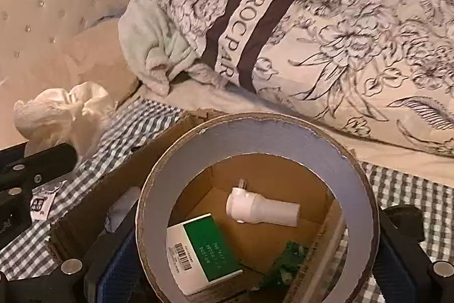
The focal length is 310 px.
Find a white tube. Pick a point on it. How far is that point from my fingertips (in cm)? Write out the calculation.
Where the fingertips would meet: pixel (260, 207), depth ≈ 12.9 cm
White tube: pixel (248, 207), depth ≈ 39.9 cm
Ahead = object depth − fingertip depth = 39.9 − 12.9 = 27.0 cm
Right of the fingertips ≈ -1.3 cm
Down from the fingertips ≈ 7.6 cm
Total distance = √(ahead² + right² + down²) = √(27.0² + (-1.3)² + 7.6²) = 28.1 cm
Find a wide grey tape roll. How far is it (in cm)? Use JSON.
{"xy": [232, 135], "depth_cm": 11.4}
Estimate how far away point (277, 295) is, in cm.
32.4
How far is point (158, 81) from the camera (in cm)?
74.6
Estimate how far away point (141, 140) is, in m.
0.589
